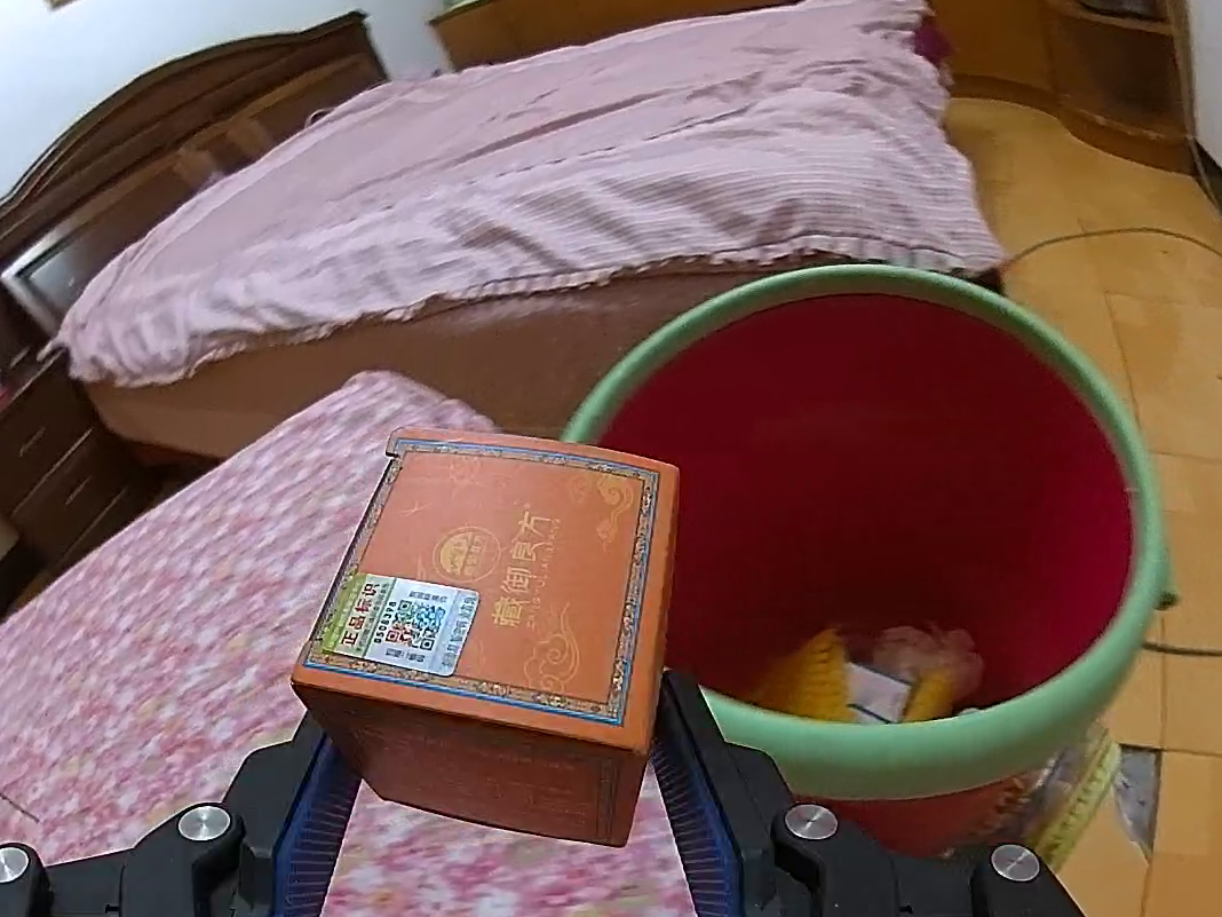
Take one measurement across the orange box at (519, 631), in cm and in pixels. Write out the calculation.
Actual size ≈ 4.3 cm
Endpoints: (330, 596), (662, 658)
Size in the image = sqrt((662 - 330)^2 + (658 - 596)^2) = 338 px
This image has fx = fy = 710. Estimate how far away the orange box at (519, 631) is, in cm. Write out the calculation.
Distance = focal length * actual size / size in the image = 710 * 4.3 / 338 = 9.0 cm
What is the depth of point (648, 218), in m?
0.68
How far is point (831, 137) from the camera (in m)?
0.59
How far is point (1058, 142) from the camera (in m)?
1.50
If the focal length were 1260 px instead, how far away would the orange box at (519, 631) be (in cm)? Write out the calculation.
Distance = focal length * actual size / size in the image = 1260 * 4.3 / 338 = 16.0 cm
